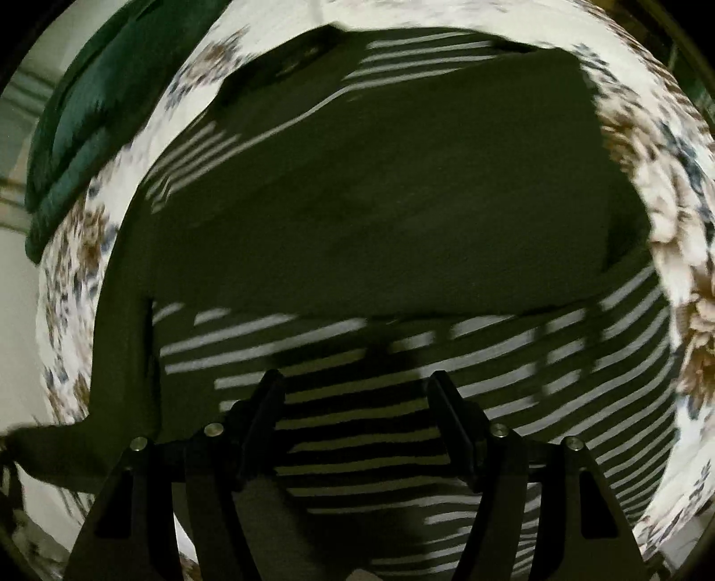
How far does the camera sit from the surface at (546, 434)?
It's 10 centimeters away.
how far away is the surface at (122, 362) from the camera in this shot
19 centimeters from the camera.
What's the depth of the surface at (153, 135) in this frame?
29 centimeters or so.
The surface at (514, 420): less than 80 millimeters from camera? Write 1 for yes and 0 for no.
0
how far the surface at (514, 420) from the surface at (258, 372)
It's about 15 centimeters.
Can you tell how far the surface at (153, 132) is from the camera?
Around 29 centimeters.
